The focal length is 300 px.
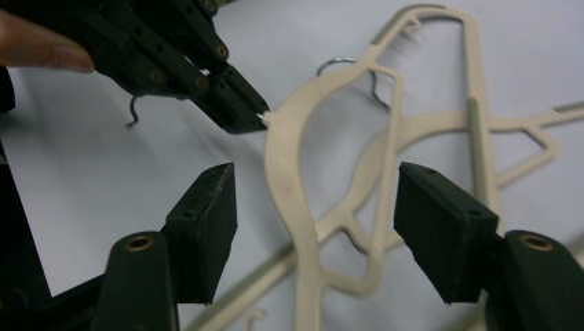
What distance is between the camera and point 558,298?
0.052 metres

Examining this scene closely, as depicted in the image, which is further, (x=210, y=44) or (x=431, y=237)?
(x=210, y=44)

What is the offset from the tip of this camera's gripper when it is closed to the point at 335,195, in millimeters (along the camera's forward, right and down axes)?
(69, 18, 12)

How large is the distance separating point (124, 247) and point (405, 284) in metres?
0.135

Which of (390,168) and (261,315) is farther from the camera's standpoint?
(390,168)

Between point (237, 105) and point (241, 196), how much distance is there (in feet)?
0.182

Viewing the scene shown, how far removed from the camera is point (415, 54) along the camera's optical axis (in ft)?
0.837

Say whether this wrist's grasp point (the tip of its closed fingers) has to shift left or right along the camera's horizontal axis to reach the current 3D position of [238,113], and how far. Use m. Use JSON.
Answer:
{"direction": "left", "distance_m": 0.037}

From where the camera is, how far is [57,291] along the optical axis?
0.154 metres

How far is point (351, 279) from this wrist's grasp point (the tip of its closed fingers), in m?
0.070

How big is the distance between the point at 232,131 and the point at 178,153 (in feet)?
0.170

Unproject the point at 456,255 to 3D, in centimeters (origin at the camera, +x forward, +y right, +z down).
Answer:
(7.3, 4.0, 2.2)

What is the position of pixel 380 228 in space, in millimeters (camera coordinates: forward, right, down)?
(169, 50, 36)

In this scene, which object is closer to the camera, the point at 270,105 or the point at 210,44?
the point at 210,44

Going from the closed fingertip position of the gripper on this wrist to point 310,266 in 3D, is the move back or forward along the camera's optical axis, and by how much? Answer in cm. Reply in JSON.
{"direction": "forward", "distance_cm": 2.4}

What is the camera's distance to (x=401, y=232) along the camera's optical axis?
0.100 meters

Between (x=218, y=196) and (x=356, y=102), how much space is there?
0.552 ft

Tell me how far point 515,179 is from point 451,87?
0.085 metres

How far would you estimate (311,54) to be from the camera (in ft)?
0.845

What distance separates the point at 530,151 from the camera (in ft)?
0.643

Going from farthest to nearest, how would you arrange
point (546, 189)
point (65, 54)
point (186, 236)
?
point (546, 189)
point (65, 54)
point (186, 236)

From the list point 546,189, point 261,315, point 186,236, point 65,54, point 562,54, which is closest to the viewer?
point 186,236

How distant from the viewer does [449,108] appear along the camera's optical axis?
0.219m

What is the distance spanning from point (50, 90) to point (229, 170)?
0.778 ft

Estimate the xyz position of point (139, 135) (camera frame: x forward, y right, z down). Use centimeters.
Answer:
(21.2, -10.8, -2.1)

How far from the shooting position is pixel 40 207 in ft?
0.597

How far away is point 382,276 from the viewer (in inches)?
6.08
